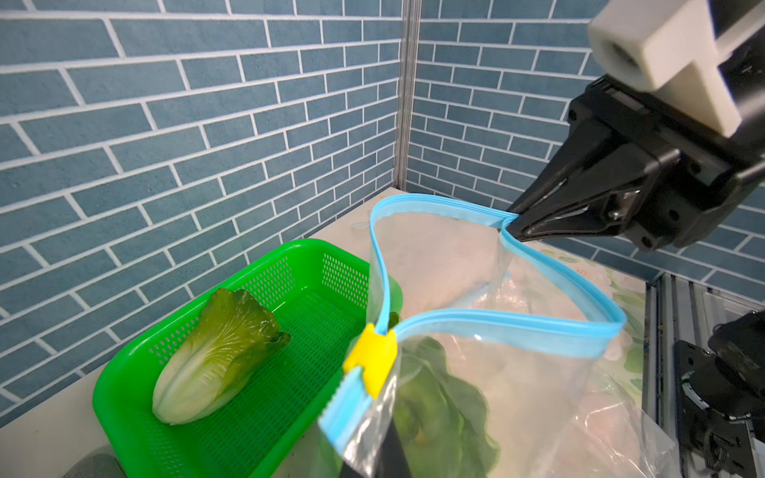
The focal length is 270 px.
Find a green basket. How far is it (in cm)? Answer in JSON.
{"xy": [309, 281], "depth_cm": 54.9}
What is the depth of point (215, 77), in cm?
41.7
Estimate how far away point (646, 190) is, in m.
0.145
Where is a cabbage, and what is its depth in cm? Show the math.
Position in the image: (235, 337)
Endpoints: (186, 337), (239, 390)
Apparent size = sqrt((239 - 186)^2 + (390 - 337)^2) = 75 px
Actual size ≈ 10.0 cm
Distance = focal length * actual size / apparent size = 270 * 10.0 / 75 = 36.0 cm
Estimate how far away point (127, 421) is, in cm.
30.0
